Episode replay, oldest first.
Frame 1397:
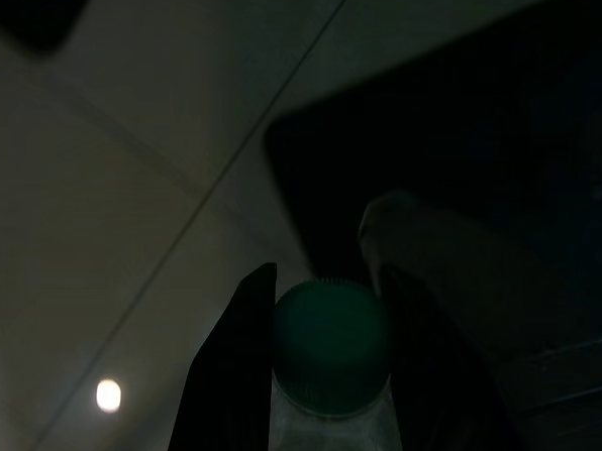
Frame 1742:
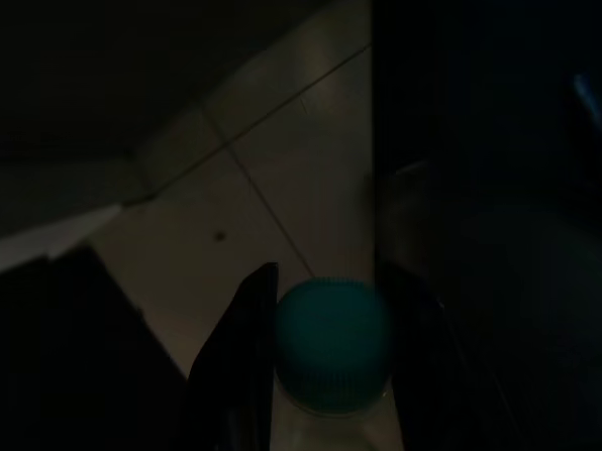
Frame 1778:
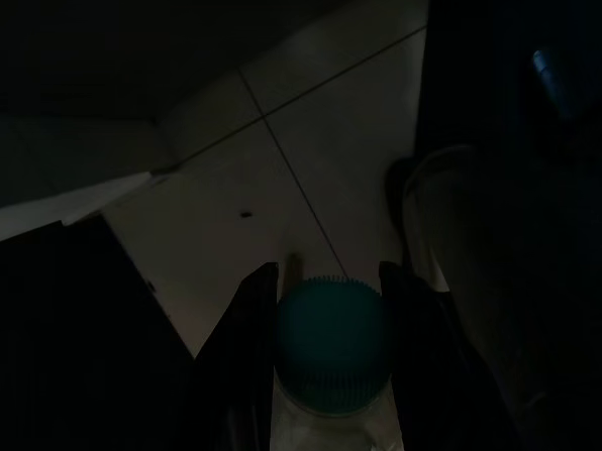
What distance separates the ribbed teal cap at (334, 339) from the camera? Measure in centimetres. 8.4 cm from the camera.
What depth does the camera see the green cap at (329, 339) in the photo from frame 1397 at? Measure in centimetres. I'd say 8.4 cm.
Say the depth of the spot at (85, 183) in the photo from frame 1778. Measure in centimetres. Looks like 37.9 cm.
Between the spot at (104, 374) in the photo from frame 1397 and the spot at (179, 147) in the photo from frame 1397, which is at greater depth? The spot at (104, 374) in the photo from frame 1397 is further away.
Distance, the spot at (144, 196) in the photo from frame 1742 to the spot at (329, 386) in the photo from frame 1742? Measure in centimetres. Roughly 59.1 cm in a straight line.
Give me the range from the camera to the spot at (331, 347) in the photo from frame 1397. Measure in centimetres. It's 8.4 cm away.
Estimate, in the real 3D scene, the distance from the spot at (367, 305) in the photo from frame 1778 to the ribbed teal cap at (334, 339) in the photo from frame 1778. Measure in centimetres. Looks like 1.2 cm.
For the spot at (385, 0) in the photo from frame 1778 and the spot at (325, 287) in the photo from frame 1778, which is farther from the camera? My answer is the spot at (385, 0) in the photo from frame 1778.
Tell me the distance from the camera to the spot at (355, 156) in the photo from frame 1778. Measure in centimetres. Somewhere near 58.2 cm.
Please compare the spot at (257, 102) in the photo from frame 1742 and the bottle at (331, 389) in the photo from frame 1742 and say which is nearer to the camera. The bottle at (331, 389) in the photo from frame 1742 is the nearer one.
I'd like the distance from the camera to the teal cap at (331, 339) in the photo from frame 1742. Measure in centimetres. Roughly 8.4 cm.
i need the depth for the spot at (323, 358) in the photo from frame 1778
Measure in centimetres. 8.2 cm.
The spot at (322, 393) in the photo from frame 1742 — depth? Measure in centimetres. Around 8.3 cm.
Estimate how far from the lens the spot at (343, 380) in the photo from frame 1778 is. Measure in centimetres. That's 8.1 cm.
